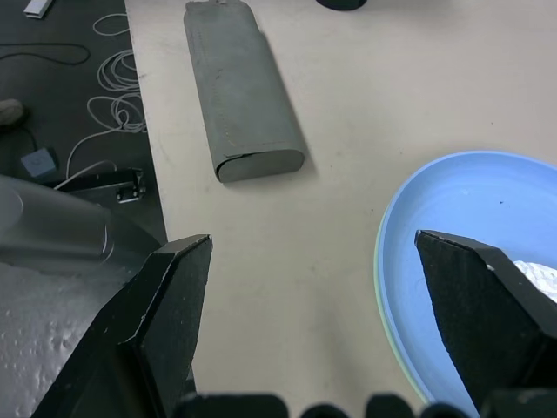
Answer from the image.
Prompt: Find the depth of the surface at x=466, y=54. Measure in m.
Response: The camera is 0.313 meters from the surface at x=466, y=54.

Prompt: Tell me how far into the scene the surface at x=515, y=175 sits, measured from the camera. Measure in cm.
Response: 23.6 centimeters from the camera.

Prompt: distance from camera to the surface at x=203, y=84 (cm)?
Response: Roughly 25.1 centimeters from the viewpoint.

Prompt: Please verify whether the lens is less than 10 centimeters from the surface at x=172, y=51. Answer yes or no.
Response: No.

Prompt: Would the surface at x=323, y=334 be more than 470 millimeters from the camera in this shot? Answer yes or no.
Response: No.

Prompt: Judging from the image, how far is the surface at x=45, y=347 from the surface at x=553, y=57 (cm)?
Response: Just about 107.2 centimeters.

